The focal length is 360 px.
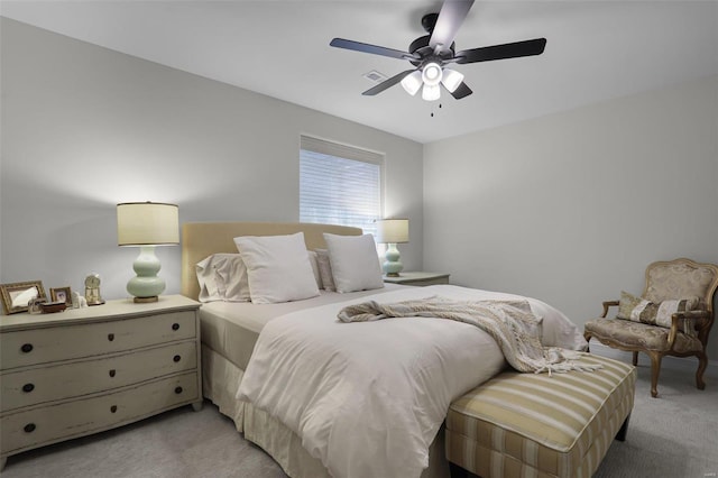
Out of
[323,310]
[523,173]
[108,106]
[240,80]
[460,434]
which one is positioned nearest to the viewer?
[460,434]

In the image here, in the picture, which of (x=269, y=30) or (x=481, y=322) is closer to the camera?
(x=481, y=322)

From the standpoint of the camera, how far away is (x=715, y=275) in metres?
2.89

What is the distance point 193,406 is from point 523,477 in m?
2.03

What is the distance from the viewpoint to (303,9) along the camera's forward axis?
213cm

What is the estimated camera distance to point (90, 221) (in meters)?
2.49

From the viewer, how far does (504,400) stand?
4.70 feet

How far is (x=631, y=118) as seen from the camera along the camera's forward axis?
342 cm

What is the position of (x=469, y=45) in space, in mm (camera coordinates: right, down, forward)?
(784, -1374, 2537)

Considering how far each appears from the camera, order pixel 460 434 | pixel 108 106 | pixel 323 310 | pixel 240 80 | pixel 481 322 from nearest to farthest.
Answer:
pixel 460 434
pixel 481 322
pixel 323 310
pixel 108 106
pixel 240 80

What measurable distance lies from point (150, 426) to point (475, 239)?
12.6ft

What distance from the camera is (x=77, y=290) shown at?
2.44m

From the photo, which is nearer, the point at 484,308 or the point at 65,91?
the point at 484,308

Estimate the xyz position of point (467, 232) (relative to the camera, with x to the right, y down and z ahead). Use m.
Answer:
(1.41, -0.08, 4.67)

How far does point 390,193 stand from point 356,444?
3735 mm

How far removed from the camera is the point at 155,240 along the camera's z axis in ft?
7.72

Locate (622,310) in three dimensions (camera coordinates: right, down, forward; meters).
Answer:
(2.32, 0.63, 3.15)

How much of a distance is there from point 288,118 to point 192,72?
942 mm

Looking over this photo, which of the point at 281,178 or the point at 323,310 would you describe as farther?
the point at 281,178

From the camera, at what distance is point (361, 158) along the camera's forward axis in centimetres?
435

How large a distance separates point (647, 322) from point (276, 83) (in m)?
3.72

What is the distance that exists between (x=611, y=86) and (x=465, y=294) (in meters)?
2.43

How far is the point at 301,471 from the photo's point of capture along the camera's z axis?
1.59m
